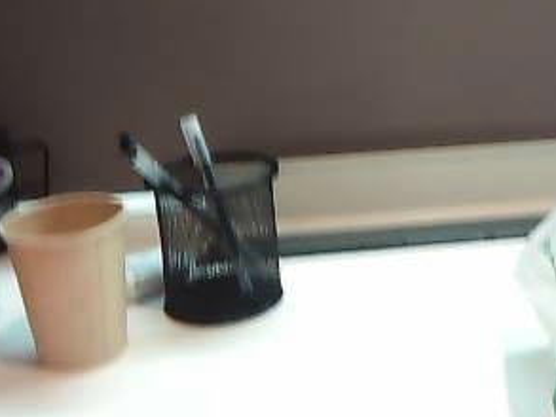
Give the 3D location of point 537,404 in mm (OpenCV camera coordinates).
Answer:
(143, 109, 474)

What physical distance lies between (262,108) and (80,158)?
166 millimetres

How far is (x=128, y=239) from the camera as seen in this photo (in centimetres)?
73.3

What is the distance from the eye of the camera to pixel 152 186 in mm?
600

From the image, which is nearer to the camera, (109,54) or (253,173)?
(253,173)

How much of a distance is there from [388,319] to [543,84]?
309mm

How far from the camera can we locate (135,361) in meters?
0.571

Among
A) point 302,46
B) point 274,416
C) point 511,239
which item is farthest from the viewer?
point 302,46

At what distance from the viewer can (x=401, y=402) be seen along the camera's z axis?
49.2 cm

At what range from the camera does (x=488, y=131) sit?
78.0 cm

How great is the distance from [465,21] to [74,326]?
41.5cm

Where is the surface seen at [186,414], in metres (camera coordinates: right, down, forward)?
(-0.049, 0.113, 0.508)

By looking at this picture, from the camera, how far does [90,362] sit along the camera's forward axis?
568 mm

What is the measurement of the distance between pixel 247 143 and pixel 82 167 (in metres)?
0.146

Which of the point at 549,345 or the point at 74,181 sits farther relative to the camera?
the point at 74,181

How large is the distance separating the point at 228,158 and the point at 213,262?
0.087 metres

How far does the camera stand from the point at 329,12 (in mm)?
743

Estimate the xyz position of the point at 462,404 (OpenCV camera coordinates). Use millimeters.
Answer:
(102, 109, 483)

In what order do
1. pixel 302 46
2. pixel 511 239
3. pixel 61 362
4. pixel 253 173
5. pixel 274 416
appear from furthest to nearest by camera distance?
pixel 302 46, pixel 511 239, pixel 253 173, pixel 61 362, pixel 274 416

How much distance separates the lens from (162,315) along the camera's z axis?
2.052 feet

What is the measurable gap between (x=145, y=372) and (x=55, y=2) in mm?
349

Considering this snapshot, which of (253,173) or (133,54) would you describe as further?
(133,54)

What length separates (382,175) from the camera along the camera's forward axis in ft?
2.502
